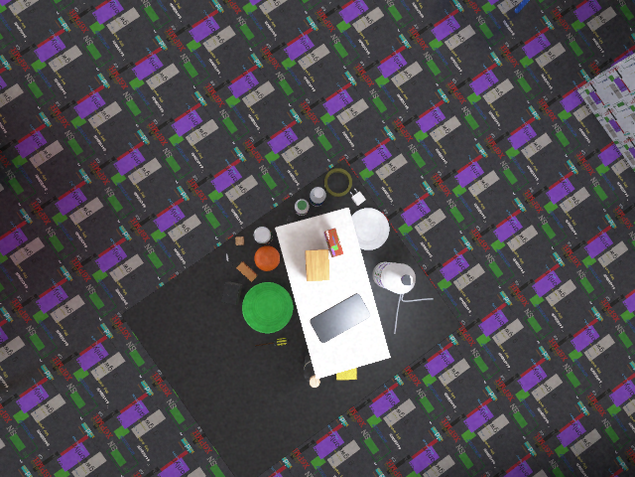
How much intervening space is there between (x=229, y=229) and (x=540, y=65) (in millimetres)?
1989

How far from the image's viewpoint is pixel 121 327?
2341 mm

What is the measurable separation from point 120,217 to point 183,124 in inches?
23.82

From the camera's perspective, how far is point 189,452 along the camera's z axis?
7.663 ft

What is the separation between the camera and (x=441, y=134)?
2.452 metres

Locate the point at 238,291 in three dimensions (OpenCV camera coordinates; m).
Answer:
(-0.256, 0.172, 1.415)

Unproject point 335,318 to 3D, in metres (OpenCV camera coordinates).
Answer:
(0.049, 0.214, 1.170)

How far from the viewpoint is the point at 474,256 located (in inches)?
95.99

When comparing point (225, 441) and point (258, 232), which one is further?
point (225, 441)

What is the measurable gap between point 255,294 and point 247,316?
7.7 cm

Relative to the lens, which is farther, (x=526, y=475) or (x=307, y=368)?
(x=526, y=475)

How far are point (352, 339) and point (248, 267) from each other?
463mm

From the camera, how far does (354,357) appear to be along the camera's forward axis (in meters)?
1.177

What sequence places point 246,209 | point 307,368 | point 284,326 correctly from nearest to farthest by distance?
point 307,368 < point 284,326 < point 246,209

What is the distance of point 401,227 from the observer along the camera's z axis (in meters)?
2.425

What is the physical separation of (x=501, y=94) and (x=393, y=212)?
35.96 inches

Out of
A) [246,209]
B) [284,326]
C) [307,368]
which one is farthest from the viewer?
[246,209]

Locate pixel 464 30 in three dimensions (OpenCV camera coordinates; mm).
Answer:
(837, -1181, 2478)

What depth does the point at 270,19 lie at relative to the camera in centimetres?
243.1

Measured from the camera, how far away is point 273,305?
4.872 ft

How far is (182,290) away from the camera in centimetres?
147.7

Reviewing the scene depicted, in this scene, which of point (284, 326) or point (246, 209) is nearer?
point (284, 326)

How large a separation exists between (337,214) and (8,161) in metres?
2.098
